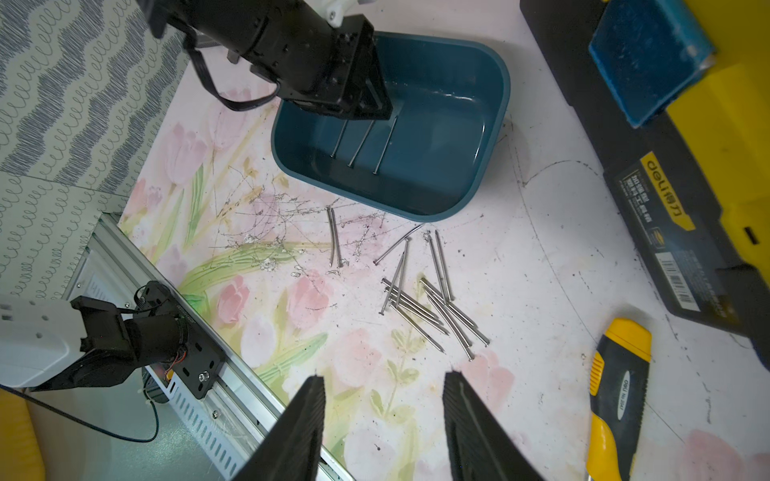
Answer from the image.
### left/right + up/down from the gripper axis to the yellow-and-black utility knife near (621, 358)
Move 198 mm right and 97 mm down.

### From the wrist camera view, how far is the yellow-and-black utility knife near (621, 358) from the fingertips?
Something like 240 mm.

